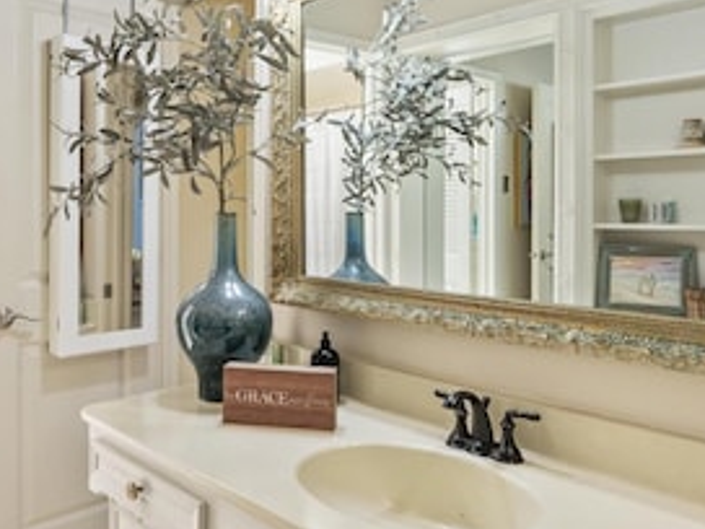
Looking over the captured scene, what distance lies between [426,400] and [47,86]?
156 cm

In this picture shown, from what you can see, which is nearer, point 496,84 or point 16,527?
point 496,84

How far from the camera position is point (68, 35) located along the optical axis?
7.09 ft

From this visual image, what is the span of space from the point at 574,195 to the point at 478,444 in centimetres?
50

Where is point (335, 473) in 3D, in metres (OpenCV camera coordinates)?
(-0.04, 0.40, 1.38)

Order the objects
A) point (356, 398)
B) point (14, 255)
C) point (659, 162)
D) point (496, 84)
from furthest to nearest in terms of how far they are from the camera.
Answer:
1. point (14, 255)
2. point (356, 398)
3. point (496, 84)
4. point (659, 162)

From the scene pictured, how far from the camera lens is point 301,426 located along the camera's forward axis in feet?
4.81

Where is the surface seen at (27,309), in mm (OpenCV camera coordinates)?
(-1053, 143, 2159)

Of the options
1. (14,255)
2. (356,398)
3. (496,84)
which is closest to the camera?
(496,84)

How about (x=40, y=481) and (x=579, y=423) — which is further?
(x=40, y=481)

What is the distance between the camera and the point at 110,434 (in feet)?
4.88

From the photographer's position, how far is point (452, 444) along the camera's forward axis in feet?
4.59

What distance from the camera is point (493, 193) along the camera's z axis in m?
1.45

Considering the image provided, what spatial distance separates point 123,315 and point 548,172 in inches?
63.8

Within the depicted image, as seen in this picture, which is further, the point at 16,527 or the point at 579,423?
the point at 16,527

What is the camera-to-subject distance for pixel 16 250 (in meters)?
2.13

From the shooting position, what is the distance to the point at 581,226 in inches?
52.1

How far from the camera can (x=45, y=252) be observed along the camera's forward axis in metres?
2.20

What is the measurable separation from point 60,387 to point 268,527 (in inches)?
55.7

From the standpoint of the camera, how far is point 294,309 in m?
1.89

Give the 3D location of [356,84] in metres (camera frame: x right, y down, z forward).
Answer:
(0.00, -0.45, 1.69)

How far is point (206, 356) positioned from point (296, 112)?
2.20 feet

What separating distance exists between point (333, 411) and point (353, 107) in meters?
0.73
